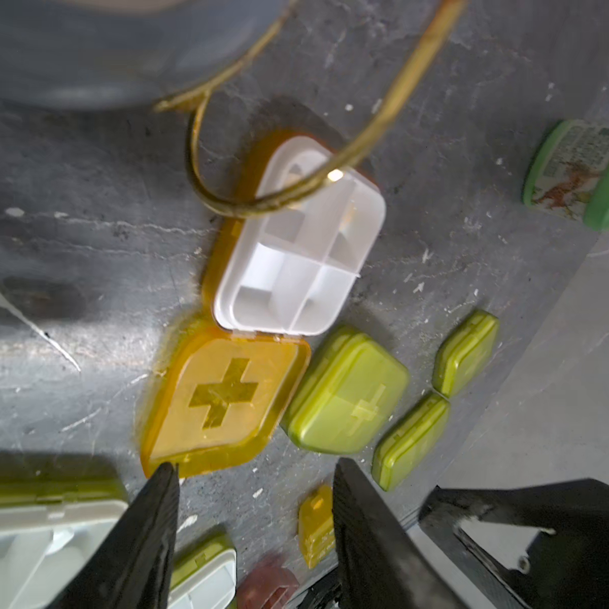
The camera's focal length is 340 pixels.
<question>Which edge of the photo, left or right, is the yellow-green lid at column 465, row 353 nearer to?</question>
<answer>right</answer>
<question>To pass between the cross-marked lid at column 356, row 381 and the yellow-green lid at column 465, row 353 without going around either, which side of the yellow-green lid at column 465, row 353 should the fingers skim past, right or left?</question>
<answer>left</answer>
